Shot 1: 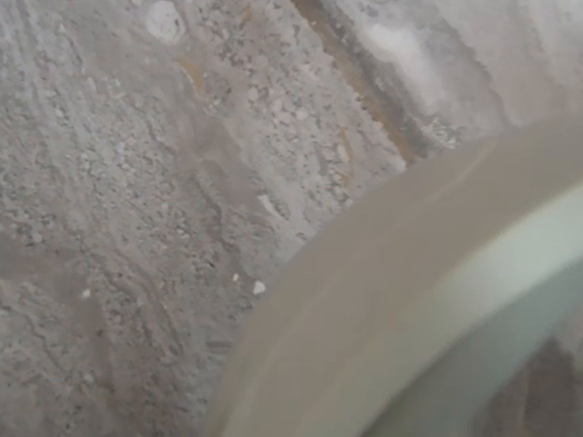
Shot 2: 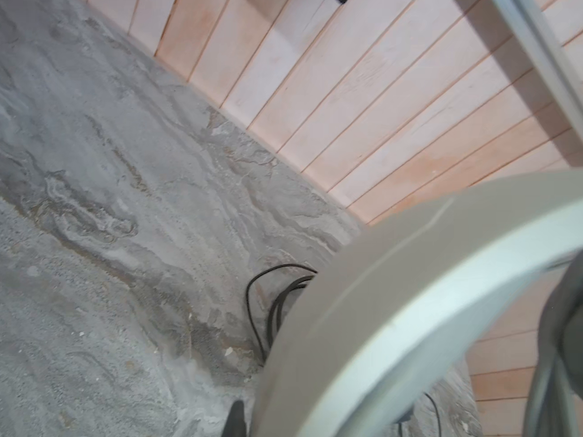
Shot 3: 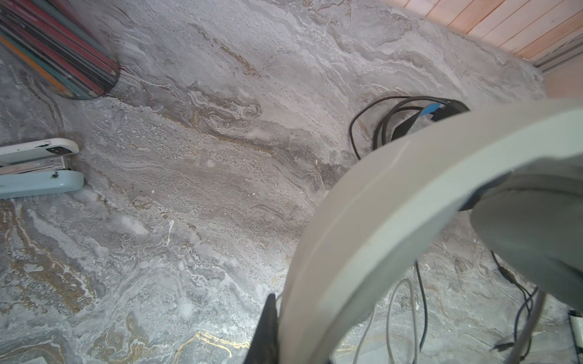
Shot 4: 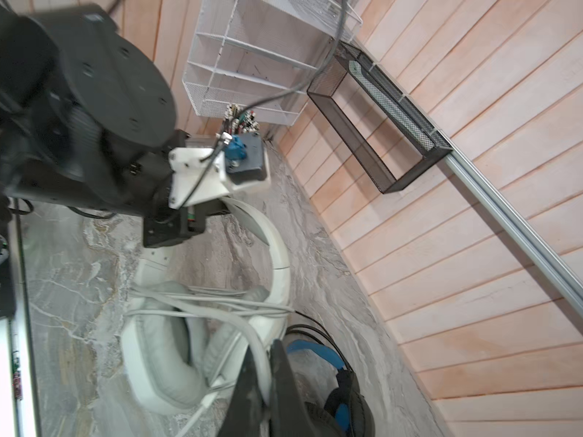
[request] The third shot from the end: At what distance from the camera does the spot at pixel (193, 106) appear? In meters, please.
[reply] The camera is separated from the spot at pixel (193, 106) by 0.511 metres.
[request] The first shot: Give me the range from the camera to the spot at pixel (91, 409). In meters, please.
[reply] From the lens, the spot at pixel (91, 409) is about 0.103 metres away.
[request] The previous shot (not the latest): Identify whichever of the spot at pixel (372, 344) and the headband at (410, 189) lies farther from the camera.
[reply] Of the pair the spot at pixel (372, 344) and the headband at (410, 189), the one farther out is the spot at pixel (372, 344).
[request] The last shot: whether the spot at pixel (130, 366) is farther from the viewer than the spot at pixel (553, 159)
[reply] Nope
